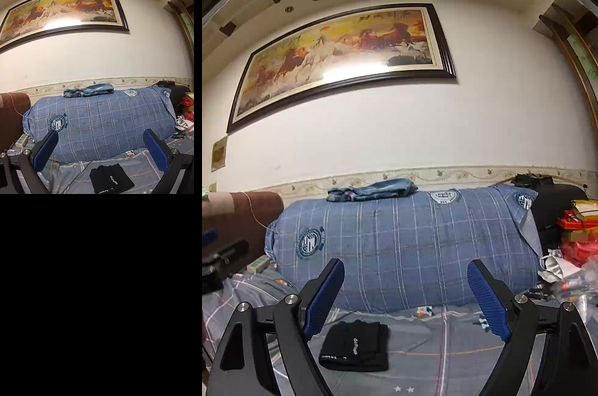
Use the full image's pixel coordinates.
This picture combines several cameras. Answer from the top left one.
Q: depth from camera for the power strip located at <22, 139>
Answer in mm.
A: 535
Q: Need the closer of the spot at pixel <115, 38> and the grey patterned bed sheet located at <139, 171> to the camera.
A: grey patterned bed sheet located at <139, 171>
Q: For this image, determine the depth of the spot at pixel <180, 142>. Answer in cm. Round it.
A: 53
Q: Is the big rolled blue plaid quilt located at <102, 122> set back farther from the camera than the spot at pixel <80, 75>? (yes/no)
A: No.
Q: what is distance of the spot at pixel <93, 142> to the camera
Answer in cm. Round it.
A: 64
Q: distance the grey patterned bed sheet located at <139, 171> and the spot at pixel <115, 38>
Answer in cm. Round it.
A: 125
